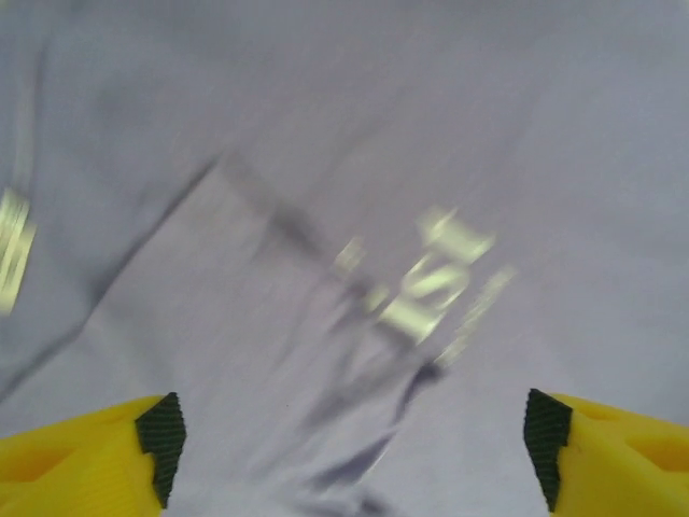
(1) I need to know which is nearer the camera, pixel [357, 60] or pixel [655, 441].
Solution: pixel [655, 441]
(2) How far is pixel [208, 464] from where the picture was taken? Round it.
Solution: 25 centimetres
(3) How far into the scene is pixel [154, 339], counting from the camera? Round it.
Solution: 22 centimetres
(4) Calculate the distance from pixel [338, 456] to pixel [656, 241]. Round it.
Solution: 23 centimetres
(5) Report the depth value at pixel [656, 241]. Round it.
Solution: 25 centimetres
(6) pixel [338, 456] vs pixel [61, 254], which is further away
Solution: pixel [338, 456]
(7) Roughly how far is pixel [208, 464] from pixel [357, 60] in the actual scene? Round it.
Solution: 24 centimetres
